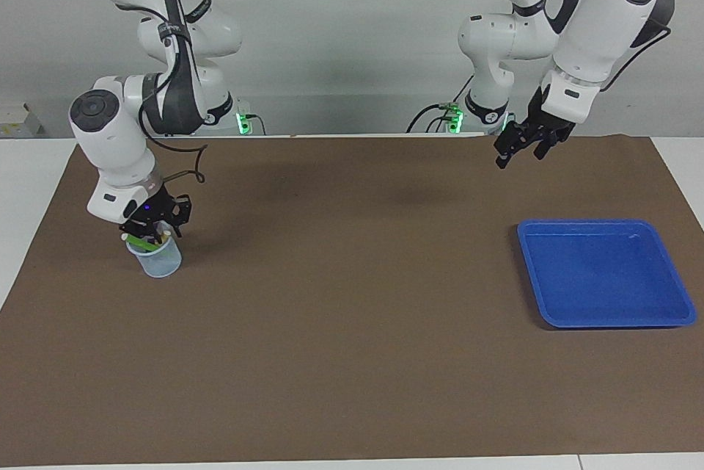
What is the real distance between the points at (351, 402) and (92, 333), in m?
0.54
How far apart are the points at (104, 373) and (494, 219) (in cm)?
90.4
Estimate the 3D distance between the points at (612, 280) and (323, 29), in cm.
126.8
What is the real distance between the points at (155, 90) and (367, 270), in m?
0.55
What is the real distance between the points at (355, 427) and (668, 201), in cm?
95.8
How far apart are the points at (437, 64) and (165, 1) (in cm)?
127.9
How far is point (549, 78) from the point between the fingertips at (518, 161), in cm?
20.3
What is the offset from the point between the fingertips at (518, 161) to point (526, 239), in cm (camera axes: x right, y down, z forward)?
8.7, 15.4, 18.7
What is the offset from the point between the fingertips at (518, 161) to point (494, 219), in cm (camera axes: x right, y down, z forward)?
3.1, 10.6, 24.1
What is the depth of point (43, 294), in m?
0.95
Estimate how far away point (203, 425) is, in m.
0.81
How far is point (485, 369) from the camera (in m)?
0.88
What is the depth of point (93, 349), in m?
0.89
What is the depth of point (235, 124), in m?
1.35
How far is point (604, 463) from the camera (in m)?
0.79
